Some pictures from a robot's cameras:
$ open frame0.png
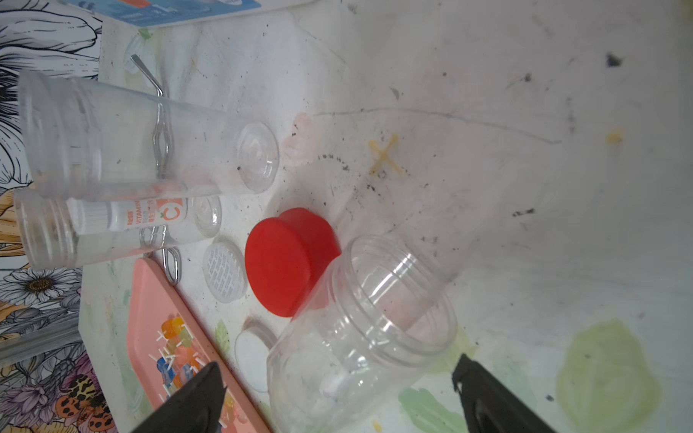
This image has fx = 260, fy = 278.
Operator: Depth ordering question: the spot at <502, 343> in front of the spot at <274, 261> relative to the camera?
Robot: yes
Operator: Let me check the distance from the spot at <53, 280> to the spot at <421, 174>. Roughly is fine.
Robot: 841 millimetres
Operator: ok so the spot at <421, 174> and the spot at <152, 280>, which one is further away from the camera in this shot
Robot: the spot at <152, 280>
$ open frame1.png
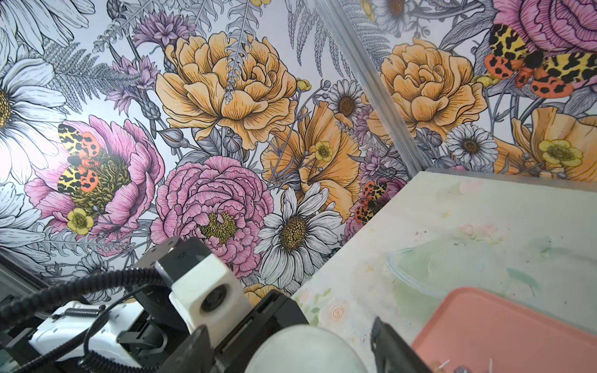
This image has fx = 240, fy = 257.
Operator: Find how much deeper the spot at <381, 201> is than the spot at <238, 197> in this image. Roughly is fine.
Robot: 133 millimetres
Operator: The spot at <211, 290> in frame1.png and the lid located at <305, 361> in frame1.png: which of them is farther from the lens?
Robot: the spot at <211, 290> in frame1.png
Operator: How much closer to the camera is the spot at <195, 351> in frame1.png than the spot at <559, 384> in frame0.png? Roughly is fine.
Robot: 45 millimetres
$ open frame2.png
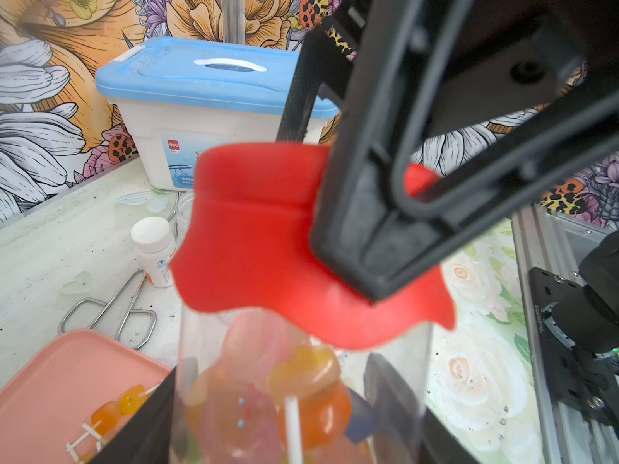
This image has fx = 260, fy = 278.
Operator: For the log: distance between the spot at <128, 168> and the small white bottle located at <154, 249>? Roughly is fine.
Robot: 298 millimetres
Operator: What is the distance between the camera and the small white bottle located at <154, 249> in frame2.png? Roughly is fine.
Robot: 281 millimetres
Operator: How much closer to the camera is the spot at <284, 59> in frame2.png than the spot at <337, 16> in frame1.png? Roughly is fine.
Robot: 212 millimetres
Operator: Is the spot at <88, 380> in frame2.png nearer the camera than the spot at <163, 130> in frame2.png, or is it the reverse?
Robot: the spot at <88, 380> in frame2.png
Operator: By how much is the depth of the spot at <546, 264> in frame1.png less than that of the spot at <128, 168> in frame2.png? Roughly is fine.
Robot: 107 millimetres
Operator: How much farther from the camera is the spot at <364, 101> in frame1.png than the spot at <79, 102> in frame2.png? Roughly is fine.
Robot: 329 millimetres
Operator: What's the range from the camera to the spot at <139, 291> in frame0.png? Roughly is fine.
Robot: 371 millimetres
